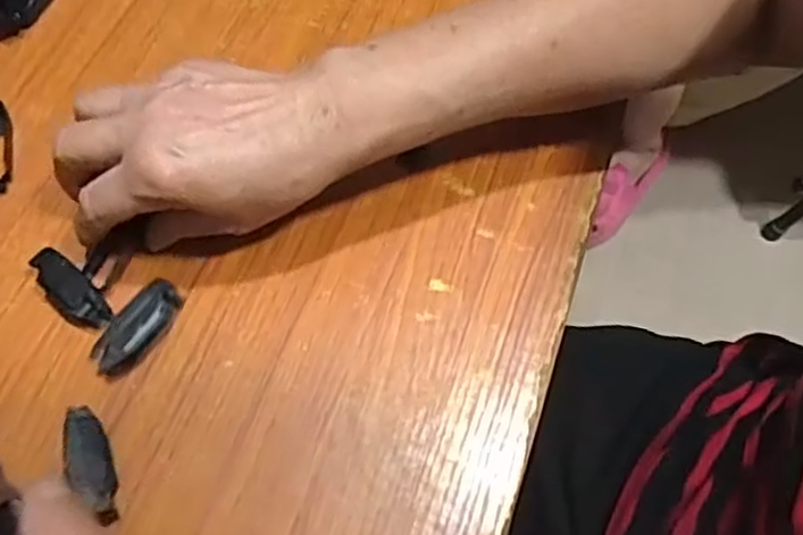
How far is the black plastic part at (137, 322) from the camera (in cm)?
37.0
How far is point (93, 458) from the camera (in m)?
0.331
